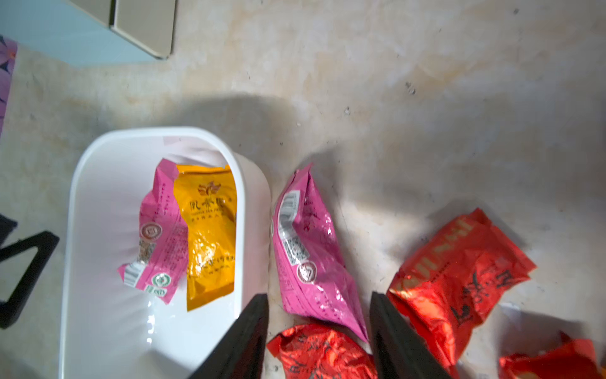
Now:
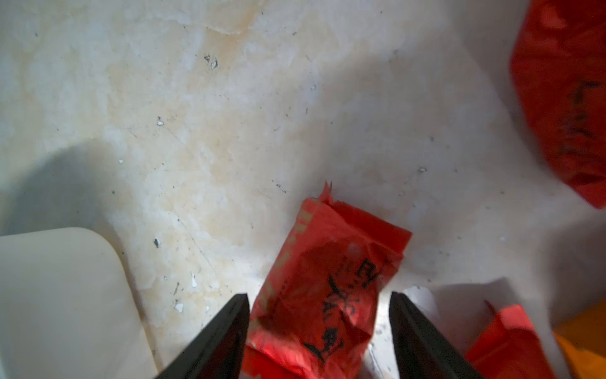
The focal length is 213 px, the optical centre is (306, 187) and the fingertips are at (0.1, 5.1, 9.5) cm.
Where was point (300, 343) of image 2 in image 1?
[448, 305]
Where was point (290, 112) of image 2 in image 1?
[461, 150]
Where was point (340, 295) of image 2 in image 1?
[476, 287]
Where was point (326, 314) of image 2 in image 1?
[464, 295]
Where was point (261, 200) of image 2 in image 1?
[411, 199]
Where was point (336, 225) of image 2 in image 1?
[492, 240]
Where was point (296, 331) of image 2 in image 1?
[447, 298]
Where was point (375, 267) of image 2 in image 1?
[510, 277]
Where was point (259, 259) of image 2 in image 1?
[391, 240]
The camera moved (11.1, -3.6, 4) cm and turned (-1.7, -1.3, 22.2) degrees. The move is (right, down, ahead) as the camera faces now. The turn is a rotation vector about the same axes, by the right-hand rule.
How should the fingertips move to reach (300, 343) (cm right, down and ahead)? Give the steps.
Match in image 1: (448, 305)
Lens distortion: small
With the camera's turn undone = (448, 305) rotated by (1.7, 1.3, -22.2) degrees = (487, 236)
Shift in x = 487 - 300 = 187 px
Pixels from centre = 487 - 306 = 181 px
Depth = (focal length * move right - pixels from centre * move ahead) / shift = (213 * 11.1 - 181 * 4) / 187 = (2364.3 - 724) / 187 = 1640.3 / 187 = 8.8 cm
Right of the camera ≈ -0.2 cm
Down from the camera ≈ 6.0 cm
Offset = (right, down, depth) - fingertips = (-0.2, 6.0, 8.8) - (0.1, 5.1, 9.5) = (-0.3, 0.9, -0.7) cm
Is that point where the fingertips would close? yes
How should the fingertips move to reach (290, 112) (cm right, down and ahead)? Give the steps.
Match in image 1: (461, 150)
Lens distortion: small
With the camera's turn undone = (461, 150) rotated by (1.7, 1.3, -22.2) degrees = (442, 85)
Shift in x = 442 - 290 = 152 px
Pixels from centre = 442 - 306 = 136 px
Depth = (focal length * move right - pixels from centre * move ahead) / shift = (213 * 11.1 - 136 * 4) / 152 = (2364.3 - 544) / 152 = 1820.3 / 152 = 12.0 cm
Right of the camera ≈ -0.9 cm
Down from the camera ≈ -3.9 cm
Offset = (right, down, depth) - fingertips = (-0.9, -3.9, 12.0) - (0.1, 5.1, 9.5) = (-1.0, -9.0, 2.5) cm
Is that point where the fingertips would close? no
